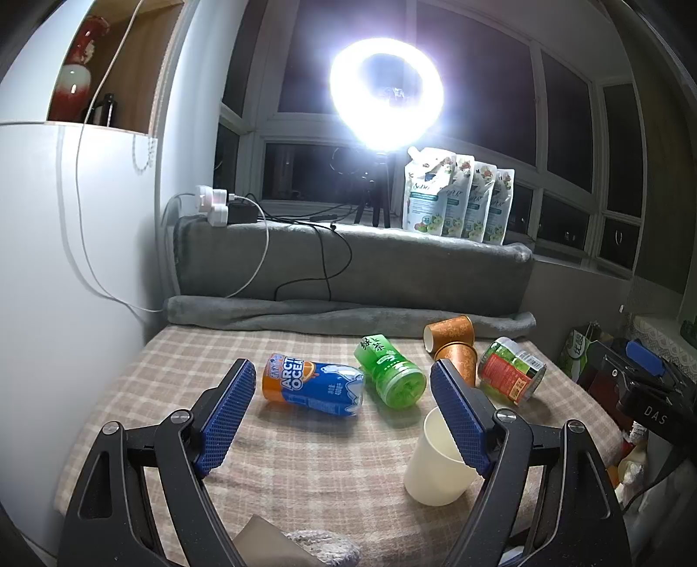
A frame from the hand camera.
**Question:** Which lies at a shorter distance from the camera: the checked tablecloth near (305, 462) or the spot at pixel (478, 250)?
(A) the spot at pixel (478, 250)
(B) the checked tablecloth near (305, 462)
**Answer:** (B) the checked tablecloth near (305, 462)

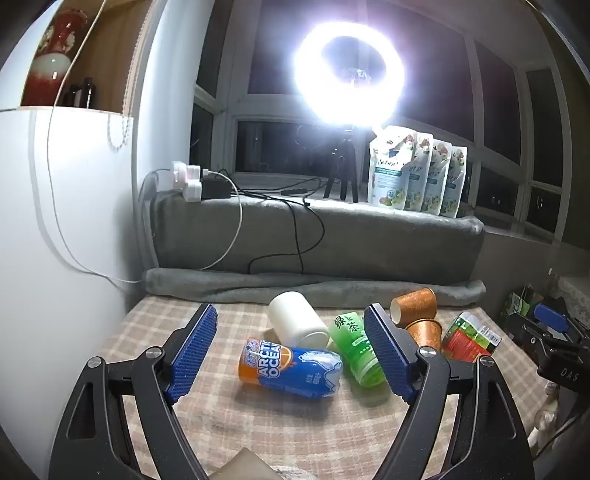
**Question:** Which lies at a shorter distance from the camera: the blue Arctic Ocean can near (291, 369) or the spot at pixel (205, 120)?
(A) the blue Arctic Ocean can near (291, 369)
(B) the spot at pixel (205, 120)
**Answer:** (A) the blue Arctic Ocean can near (291, 369)

